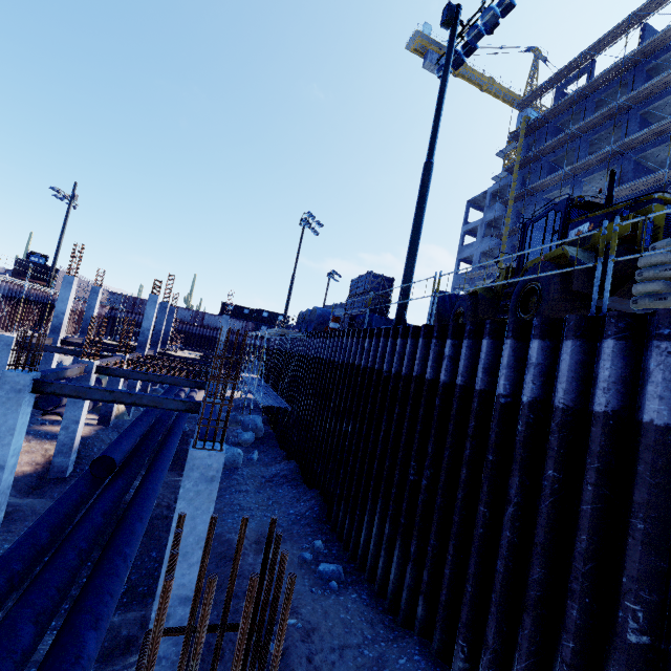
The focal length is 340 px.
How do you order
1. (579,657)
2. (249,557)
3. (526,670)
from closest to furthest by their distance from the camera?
(579,657) < (526,670) < (249,557)

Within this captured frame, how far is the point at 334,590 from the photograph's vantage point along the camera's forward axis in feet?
24.3

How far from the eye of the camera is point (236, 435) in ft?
61.2

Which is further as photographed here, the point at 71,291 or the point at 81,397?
the point at 71,291

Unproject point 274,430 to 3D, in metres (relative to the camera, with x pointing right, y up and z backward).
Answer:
(-3.84, -5.94, -21.02)

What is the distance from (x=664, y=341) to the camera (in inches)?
140

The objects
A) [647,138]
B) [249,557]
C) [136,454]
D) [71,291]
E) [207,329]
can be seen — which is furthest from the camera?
[207,329]

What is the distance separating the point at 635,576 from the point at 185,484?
6017mm

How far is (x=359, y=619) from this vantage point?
6508 mm

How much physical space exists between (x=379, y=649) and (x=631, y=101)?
40.5m

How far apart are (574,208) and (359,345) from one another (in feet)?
23.0

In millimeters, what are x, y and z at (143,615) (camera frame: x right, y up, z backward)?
(-4290, -6253, -7480)

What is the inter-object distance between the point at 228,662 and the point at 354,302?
469 inches

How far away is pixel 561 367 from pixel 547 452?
1.15 meters

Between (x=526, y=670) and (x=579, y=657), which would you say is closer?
(x=579, y=657)

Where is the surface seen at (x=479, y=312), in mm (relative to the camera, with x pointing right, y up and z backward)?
(4663, 729, -10852)

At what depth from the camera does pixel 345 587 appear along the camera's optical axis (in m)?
7.59

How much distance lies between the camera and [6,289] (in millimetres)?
25062

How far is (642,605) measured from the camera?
3316 millimetres

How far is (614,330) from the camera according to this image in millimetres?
4023

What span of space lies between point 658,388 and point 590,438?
2.99ft

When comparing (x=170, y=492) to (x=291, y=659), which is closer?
(x=291, y=659)

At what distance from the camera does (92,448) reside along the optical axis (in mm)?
15805
